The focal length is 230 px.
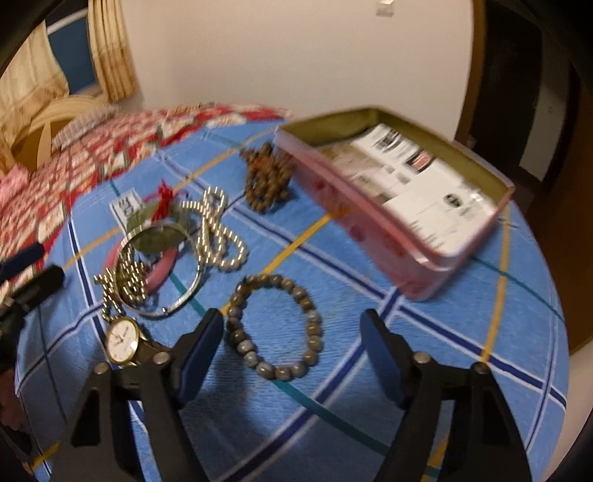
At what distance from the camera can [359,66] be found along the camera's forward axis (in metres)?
0.830

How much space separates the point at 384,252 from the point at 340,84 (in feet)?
4.125

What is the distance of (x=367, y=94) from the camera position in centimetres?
93.2

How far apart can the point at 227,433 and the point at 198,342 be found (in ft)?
0.178

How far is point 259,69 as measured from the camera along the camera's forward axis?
3.628 feet

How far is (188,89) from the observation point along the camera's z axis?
149.6 cm

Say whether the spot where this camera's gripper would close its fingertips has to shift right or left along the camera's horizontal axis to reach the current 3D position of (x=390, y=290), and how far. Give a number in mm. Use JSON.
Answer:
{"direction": "right", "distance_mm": 63}

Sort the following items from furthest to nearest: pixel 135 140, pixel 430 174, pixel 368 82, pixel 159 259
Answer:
pixel 368 82, pixel 135 140, pixel 430 174, pixel 159 259

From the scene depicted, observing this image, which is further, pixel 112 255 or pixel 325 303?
pixel 112 255

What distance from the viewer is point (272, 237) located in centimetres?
16.7

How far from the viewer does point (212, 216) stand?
0.173 metres

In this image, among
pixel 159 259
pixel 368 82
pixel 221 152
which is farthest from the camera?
pixel 368 82

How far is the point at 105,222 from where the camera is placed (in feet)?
0.608

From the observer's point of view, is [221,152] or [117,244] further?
[221,152]

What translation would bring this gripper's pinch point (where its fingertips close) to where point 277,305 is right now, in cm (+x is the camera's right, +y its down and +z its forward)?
(-0.8, -0.6, 0.3)

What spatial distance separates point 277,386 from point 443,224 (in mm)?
174

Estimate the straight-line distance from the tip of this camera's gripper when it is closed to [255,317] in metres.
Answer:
0.021

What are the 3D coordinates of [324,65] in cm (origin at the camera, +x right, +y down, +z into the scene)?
(19.2, -102.2, 91.6)

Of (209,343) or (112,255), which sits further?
(112,255)

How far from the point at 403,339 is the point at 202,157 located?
0.903 feet

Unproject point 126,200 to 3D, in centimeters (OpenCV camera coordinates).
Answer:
(-18.8, -6.1, 20.7)

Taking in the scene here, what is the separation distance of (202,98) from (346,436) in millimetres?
2161

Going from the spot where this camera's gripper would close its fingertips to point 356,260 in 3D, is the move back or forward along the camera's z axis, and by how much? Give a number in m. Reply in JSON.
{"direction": "forward", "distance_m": 0.021}

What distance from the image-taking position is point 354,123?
24.0cm

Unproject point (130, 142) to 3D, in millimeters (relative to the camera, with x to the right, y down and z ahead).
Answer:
(-353, -246, 367)

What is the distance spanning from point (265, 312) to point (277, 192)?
99mm

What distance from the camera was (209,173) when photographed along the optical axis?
0.228 meters
